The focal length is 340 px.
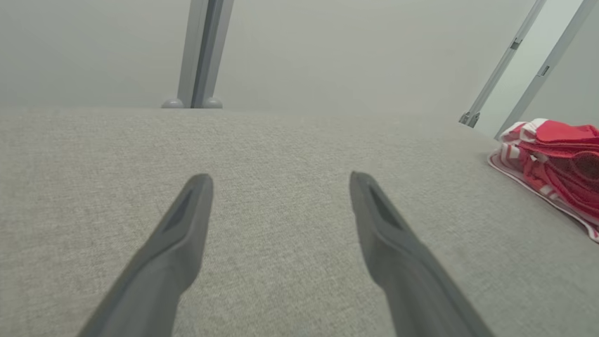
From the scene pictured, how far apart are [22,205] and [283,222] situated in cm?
12.7

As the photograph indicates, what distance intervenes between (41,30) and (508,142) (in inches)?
23.03

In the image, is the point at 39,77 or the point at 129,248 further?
the point at 39,77

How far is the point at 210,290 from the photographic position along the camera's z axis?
0.146 meters

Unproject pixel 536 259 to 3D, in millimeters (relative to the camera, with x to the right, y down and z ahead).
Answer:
(169, 65, 249)

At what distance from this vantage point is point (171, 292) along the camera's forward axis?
0.229ft

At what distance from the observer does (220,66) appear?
61.3 cm

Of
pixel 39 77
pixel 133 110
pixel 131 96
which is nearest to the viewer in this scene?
pixel 133 110

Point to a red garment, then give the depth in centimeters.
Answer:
[595,171], 32.0 centimeters

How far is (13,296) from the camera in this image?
0.118m

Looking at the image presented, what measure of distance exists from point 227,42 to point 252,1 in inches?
3.16

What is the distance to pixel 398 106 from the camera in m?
0.972

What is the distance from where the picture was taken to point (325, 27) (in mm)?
684

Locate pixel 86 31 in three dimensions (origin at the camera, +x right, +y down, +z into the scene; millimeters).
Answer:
(-289, -187, 453)

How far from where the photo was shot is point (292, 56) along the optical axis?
68.3 centimetres

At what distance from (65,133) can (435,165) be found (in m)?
0.315

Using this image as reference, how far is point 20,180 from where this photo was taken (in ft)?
0.546

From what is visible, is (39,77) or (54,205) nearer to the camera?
(54,205)
